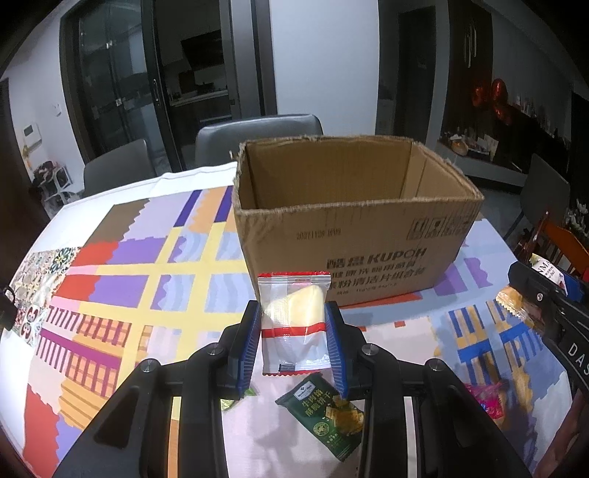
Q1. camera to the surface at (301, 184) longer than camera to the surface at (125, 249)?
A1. no

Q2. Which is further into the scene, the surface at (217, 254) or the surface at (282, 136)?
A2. surface at (282, 136)

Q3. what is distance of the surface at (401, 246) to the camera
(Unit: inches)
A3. 7.3

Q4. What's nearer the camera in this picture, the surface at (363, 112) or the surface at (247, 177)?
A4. surface at (247, 177)

